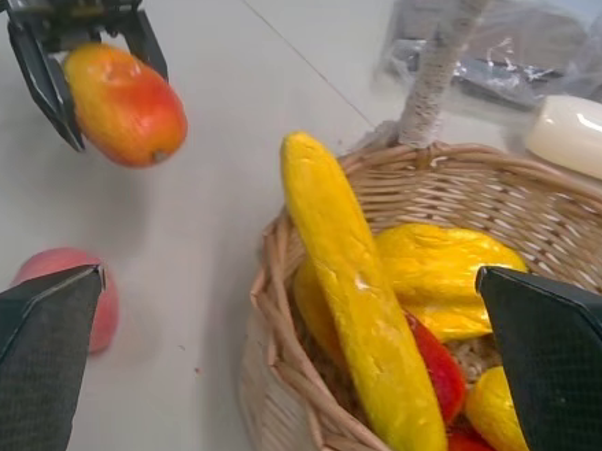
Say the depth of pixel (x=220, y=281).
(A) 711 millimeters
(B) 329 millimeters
B
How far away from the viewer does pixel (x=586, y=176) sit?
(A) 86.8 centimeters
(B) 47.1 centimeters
B
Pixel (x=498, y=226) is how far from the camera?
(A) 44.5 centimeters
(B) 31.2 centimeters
B
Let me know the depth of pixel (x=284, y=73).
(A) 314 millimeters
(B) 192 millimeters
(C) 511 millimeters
C
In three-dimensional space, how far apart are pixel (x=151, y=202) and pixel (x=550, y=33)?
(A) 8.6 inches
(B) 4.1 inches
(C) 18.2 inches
C
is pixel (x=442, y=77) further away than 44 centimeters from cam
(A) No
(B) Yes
A
